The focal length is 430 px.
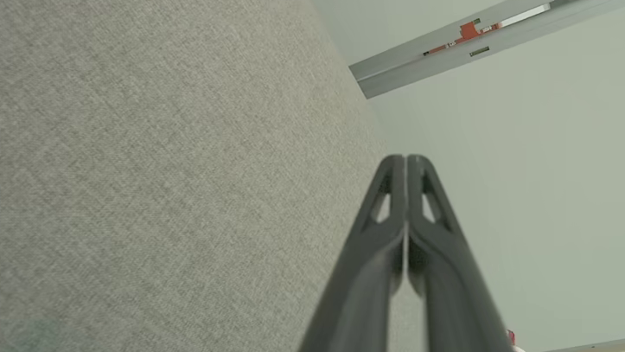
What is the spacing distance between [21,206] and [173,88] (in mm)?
91

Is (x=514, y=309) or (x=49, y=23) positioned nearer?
(x=49, y=23)

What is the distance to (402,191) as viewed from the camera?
8.8cm

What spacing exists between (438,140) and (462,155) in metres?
0.060

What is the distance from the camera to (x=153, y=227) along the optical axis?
7.94 inches

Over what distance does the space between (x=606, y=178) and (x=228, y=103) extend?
0.838 meters

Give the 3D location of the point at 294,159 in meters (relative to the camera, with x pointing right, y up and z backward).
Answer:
(-0.012, 0.012, -0.302)

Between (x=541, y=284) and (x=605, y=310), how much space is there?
20.3cm

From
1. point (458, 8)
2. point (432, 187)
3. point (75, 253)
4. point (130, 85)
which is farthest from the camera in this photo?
point (458, 8)

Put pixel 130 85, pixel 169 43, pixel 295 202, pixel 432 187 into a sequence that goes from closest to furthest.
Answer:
pixel 432 187 → pixel 130 85 → pixel 169 43 → pixel 295 202

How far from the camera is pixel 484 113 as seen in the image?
2.509 feet

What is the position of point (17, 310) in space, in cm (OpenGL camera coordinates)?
(-9.7, -4.4, -15.8)

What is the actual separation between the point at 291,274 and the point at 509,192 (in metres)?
0.737

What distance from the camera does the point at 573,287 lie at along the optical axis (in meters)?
0.989

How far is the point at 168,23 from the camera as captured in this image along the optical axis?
238mm

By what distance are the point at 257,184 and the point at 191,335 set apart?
0.091 metres

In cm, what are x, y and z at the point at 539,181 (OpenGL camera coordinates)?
(47.7, -1.3, -82.5)

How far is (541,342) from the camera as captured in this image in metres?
1.148

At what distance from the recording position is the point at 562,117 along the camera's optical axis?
72.8cm

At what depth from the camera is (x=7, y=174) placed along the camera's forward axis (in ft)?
0.535

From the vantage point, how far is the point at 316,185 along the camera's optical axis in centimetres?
31.8

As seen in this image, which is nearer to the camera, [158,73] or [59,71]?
[59,71]

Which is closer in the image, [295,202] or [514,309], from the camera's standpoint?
[295,202]
